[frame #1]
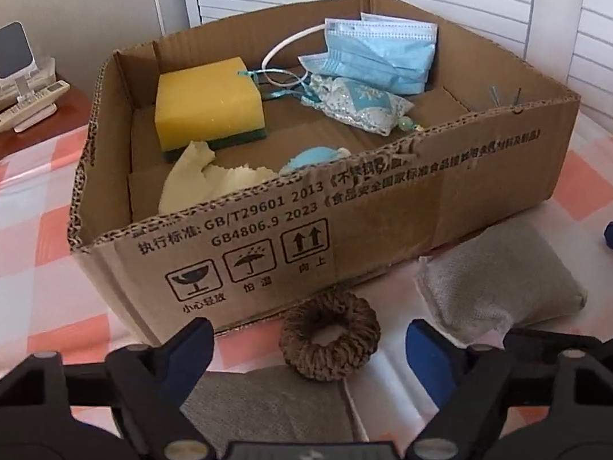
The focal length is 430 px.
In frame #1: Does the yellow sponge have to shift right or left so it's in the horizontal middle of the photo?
Right.

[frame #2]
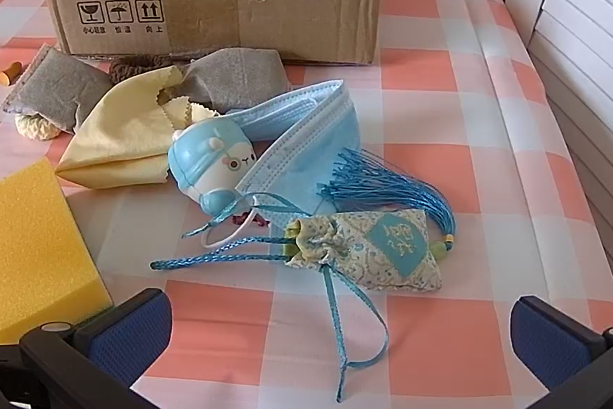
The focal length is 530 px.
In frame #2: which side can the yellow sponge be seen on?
Left.

